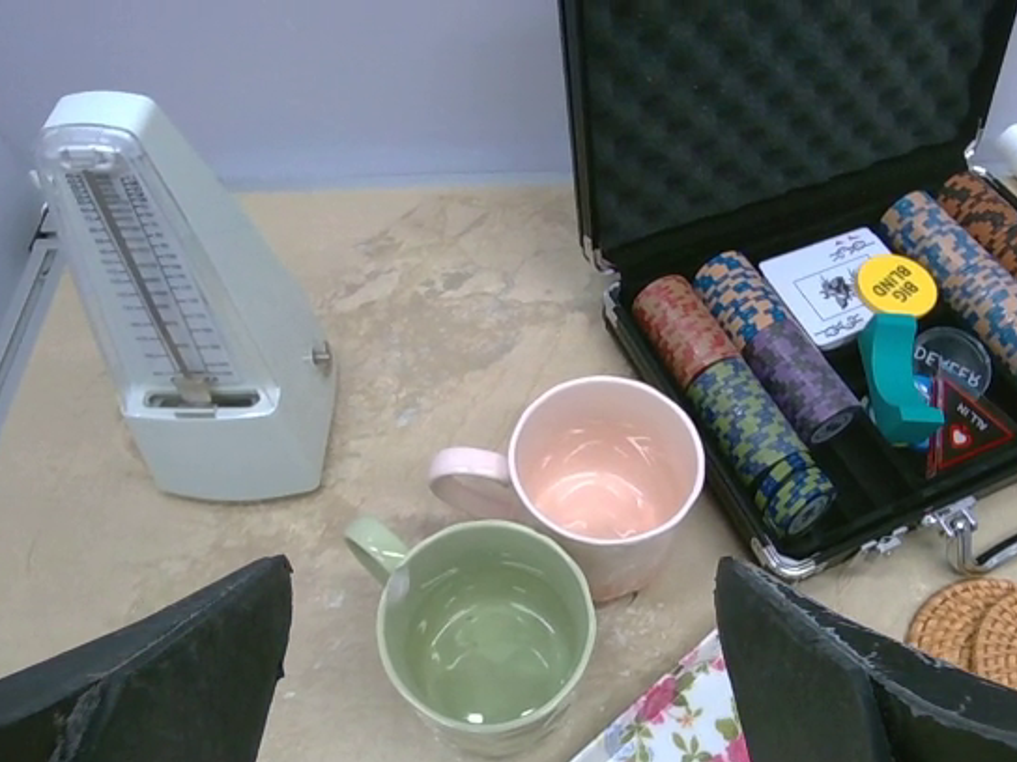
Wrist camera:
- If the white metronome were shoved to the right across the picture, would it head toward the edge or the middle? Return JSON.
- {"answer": "the middle"}
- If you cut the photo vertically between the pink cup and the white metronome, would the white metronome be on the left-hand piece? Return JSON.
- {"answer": "yes"}
